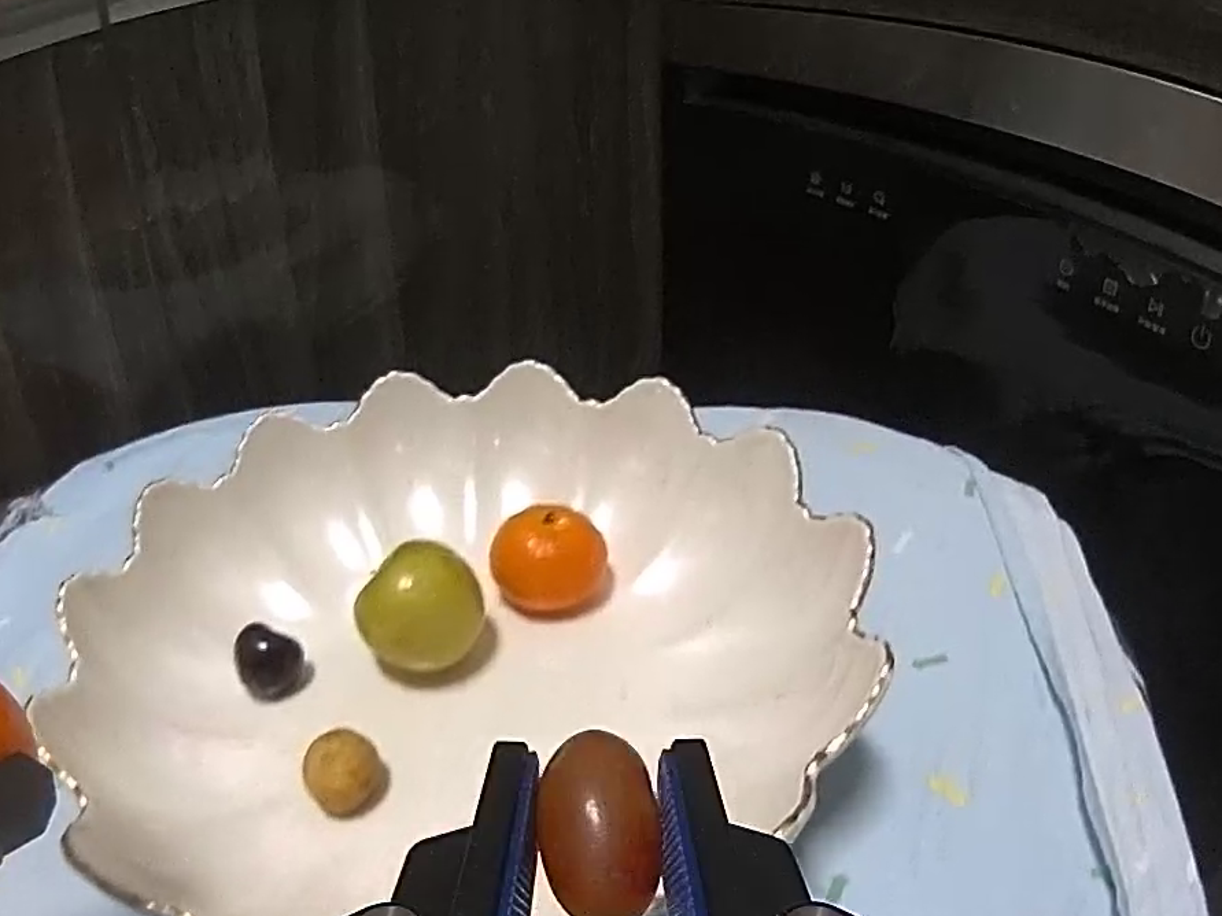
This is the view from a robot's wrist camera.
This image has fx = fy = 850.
If objects in the photo were listed from top to bottom, which of the brown oval fruit seen at (595, 808) or the green fruit seen at (420, 610) would come earlier? Answer: the green fruit
Which side of the photo is the green fruit seen at (420, 610) not on, left or right? Answer: right
